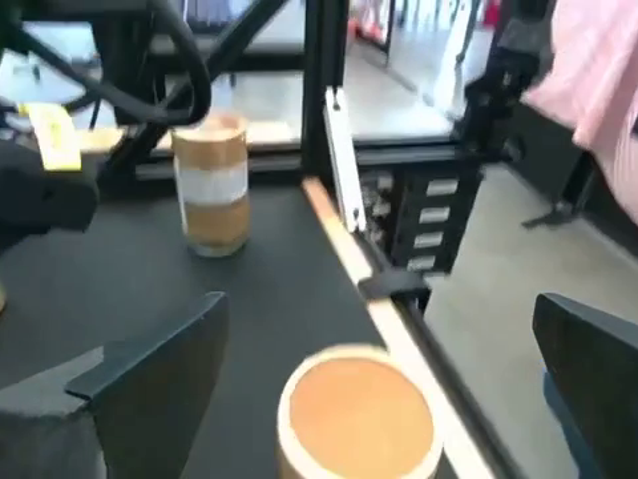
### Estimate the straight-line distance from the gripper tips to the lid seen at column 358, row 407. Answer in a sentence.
Measured at the fingertips, my distance to the lid seen at column 358, row 407 is 5.7 cm.

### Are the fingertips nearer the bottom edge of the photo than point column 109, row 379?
No.

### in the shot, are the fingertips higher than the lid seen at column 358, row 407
Yes.

